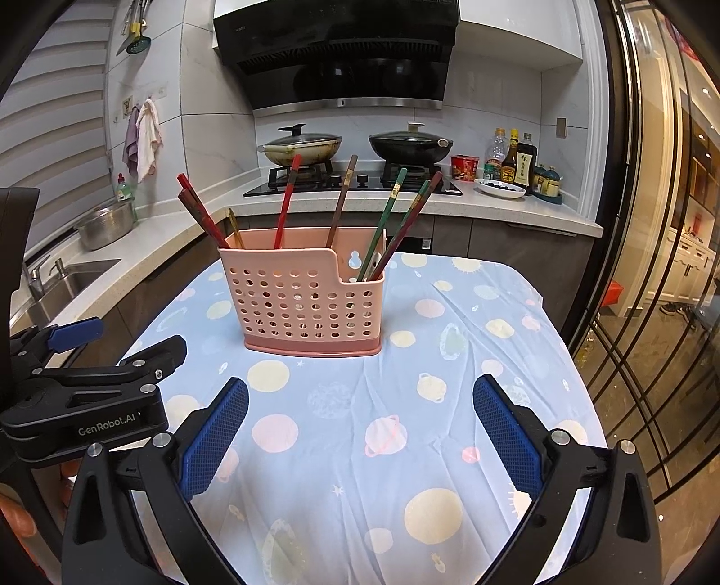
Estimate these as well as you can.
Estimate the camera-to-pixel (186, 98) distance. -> 620 mm
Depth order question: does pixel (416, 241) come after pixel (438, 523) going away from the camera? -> Yes
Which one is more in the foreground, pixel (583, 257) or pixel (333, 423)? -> Pixel (333, 423)
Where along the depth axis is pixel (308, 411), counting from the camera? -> 279 mm
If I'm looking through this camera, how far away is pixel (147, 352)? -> 111 mm
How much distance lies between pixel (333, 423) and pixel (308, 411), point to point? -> 32 mm
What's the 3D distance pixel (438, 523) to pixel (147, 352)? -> 248 mm
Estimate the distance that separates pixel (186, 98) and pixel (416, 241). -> 958 mm
